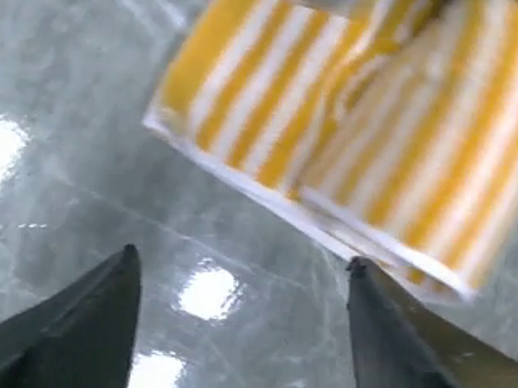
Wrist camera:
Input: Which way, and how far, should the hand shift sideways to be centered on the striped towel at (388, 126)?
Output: For the fingers to line up with the striped towel at (388, 126), the hand should shift 5.0 centimetres right.
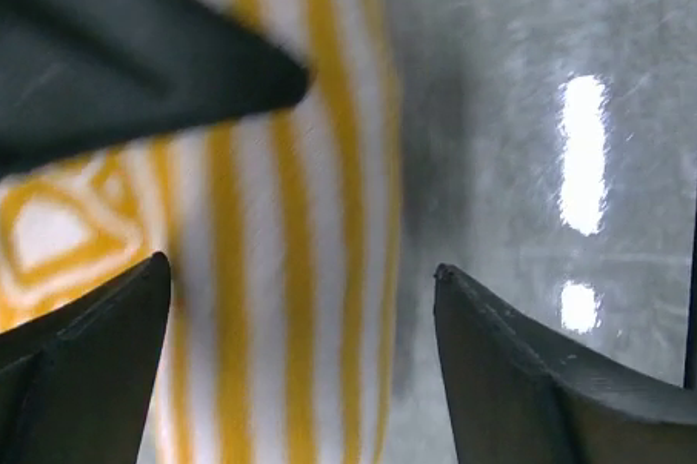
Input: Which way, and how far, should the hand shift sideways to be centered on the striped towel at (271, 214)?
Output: For the fingers to line up with the striped towel at (271, 214), the hand should shift 0.9 centimetres left.
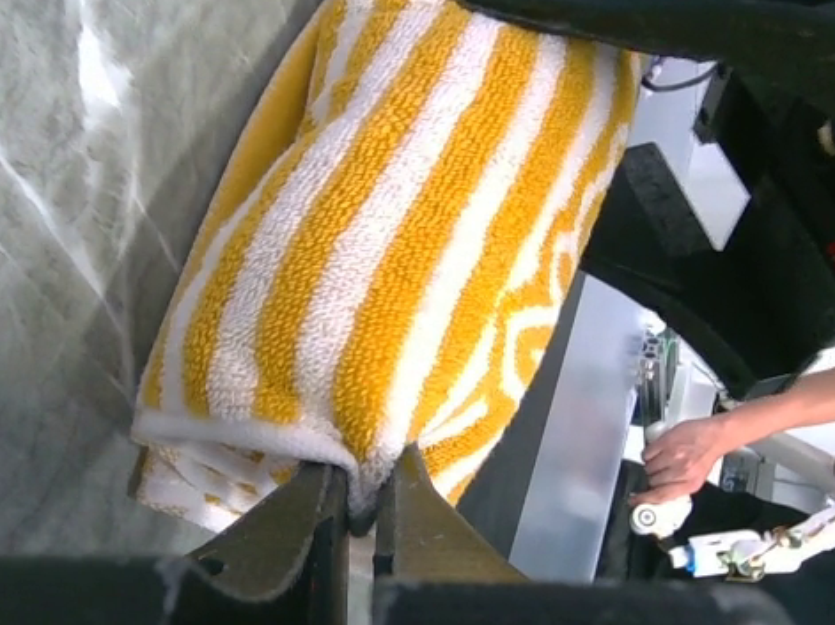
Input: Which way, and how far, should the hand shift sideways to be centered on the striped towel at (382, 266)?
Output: For the fingers to line up with the striped towel at (382, 266), the hand should shift 0.2 centimetres right.
